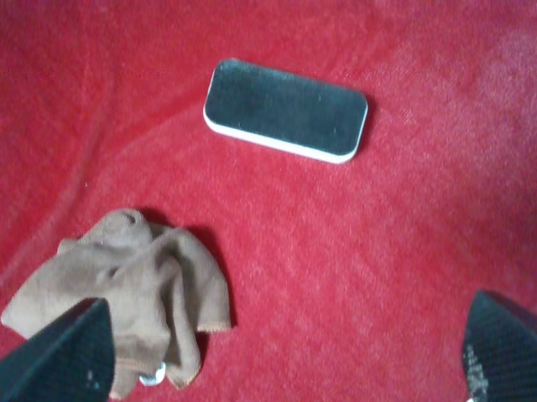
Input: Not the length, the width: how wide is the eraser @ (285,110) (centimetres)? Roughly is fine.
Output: Approx. 6 cm
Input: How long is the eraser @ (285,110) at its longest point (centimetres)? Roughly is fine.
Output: Approx. 13 cm
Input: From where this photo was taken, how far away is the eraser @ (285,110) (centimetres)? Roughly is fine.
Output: Approx. 41 cm
